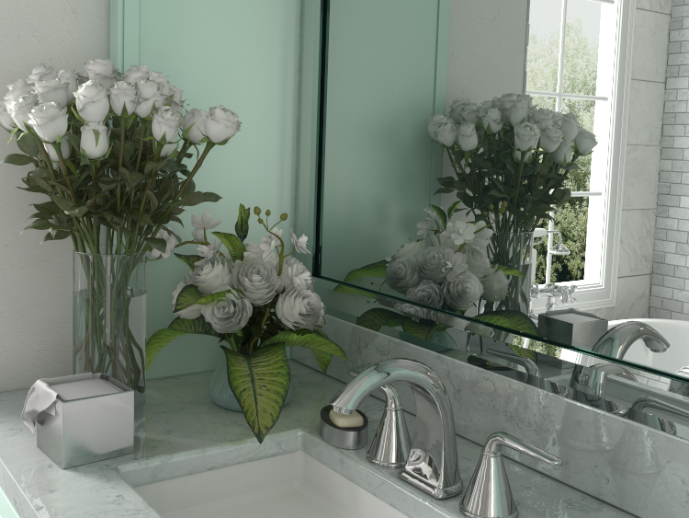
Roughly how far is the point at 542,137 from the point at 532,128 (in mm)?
26

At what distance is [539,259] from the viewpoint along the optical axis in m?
1.31

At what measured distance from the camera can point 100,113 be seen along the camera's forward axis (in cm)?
128

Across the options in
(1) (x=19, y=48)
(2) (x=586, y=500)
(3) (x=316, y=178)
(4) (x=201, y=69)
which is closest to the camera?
(2) (x=586, y=500)

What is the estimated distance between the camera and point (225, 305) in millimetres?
1448

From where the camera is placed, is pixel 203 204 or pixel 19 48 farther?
pixel 203 204

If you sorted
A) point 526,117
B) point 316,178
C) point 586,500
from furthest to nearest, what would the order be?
1. point 316,178
2. point 526,117
3. point 586,500

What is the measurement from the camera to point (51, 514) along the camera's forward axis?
3.63ft

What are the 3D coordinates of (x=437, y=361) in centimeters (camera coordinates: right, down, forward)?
(17, 18, 150)

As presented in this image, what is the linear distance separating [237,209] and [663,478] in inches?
39.9

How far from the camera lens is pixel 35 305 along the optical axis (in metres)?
1.61

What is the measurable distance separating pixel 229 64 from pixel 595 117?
2.73 ft

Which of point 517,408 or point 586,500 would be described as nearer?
point 586,500

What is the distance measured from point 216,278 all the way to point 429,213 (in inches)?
16.2

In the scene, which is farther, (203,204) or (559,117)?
(203,204)

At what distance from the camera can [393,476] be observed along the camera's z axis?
1.28m

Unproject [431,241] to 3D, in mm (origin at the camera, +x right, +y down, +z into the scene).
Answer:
(161, -33, 1514)

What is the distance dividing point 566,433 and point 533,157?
1.41 feet

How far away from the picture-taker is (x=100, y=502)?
115 centimetres

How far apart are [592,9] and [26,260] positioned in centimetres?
113

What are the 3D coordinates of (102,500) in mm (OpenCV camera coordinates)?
(-342, 339, 1156)

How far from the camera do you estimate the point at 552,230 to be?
128cm

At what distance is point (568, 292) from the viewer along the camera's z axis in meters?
1.27
